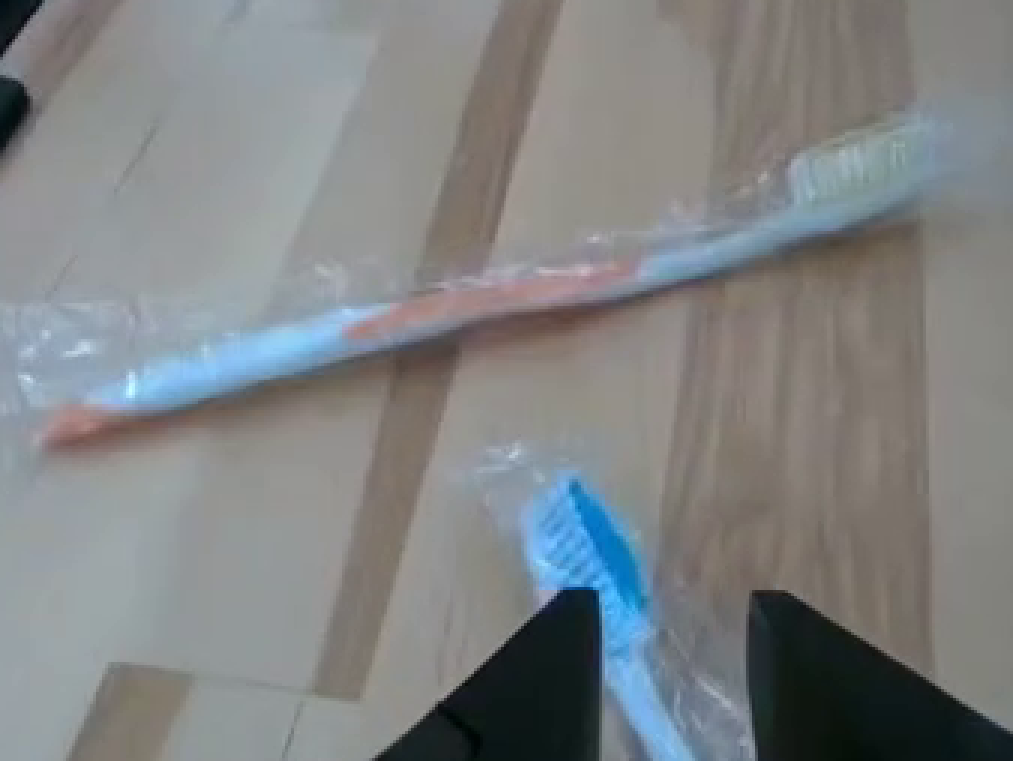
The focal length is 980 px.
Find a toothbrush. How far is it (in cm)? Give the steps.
Pixel: (858, 175)
Edge pixels: (47, 445), (941, 150)
Span in pixels = sqrt((941 - 47)**2 + (445 - 150)**2) = 941 px
Actual span ~ 19.3 cm
Depth = focal length * actual span / span in pixels = 980 * 19.3 / 941 = 20.1 cm
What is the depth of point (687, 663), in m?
0.16
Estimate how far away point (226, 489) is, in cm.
17.8
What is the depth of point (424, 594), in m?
0.17
